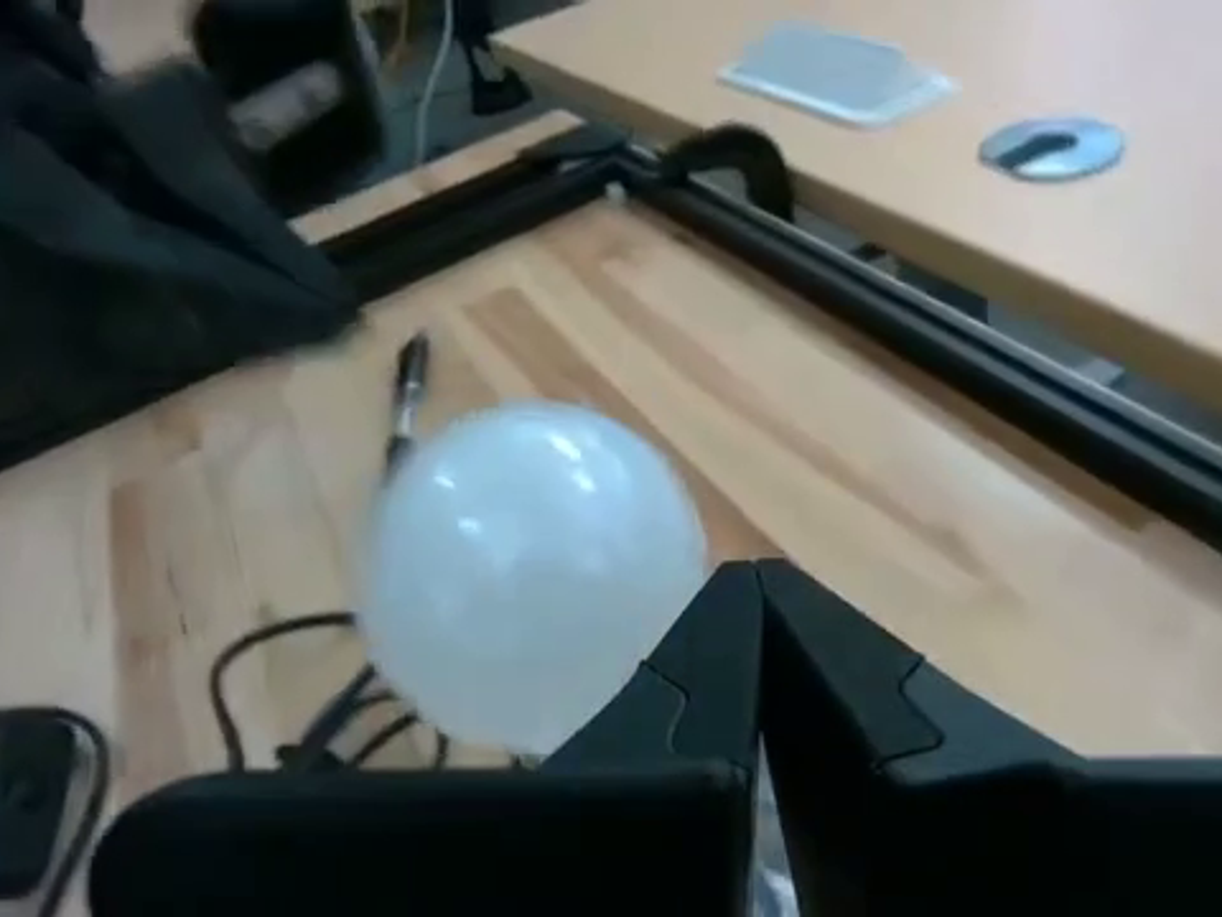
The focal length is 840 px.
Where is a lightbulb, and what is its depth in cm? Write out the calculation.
Position in the image: (540, 548)
Edges: (408, 701), (629, 431)
Apparent size = √((629 − 408)² + (701 − 431)²) = 349 px
True size ≈ 5.2 cm
Depth = focal length × true size / apparent size = 840 × 5.2 / 349 = 12.5 cm
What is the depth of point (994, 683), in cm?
24.4
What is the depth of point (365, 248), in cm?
52.4
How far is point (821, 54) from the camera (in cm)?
58.0
